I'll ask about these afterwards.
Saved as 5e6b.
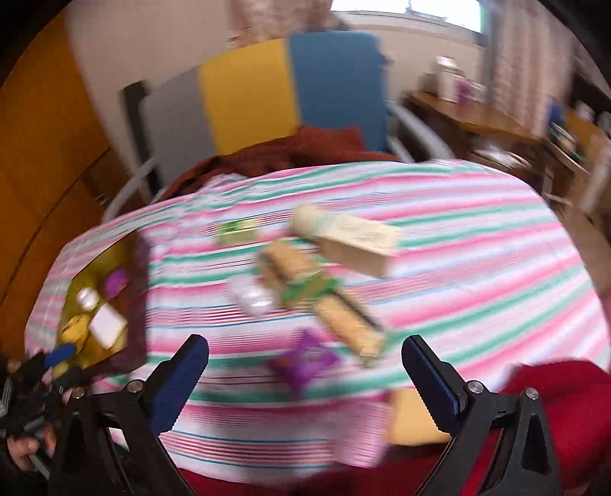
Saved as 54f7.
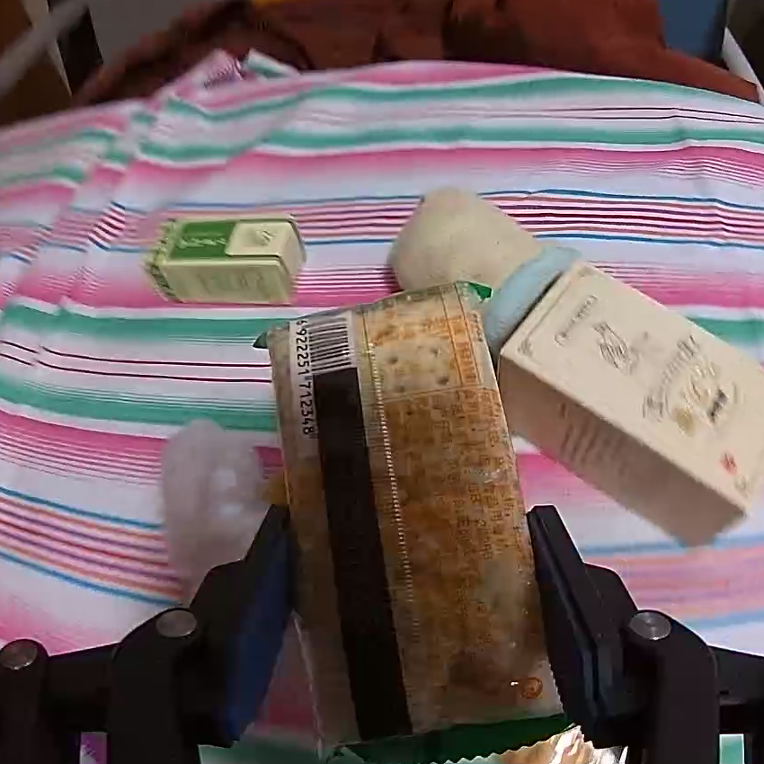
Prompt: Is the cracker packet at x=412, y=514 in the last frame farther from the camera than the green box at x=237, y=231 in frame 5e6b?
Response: nope

